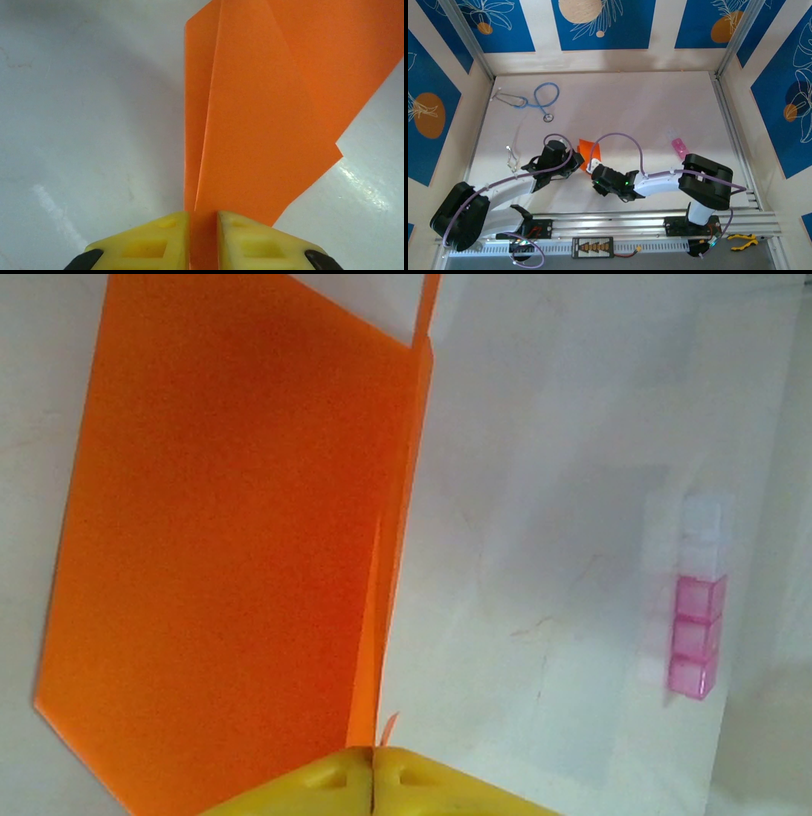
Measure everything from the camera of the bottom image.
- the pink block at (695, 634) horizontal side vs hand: right
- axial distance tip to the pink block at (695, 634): 28 centimetres
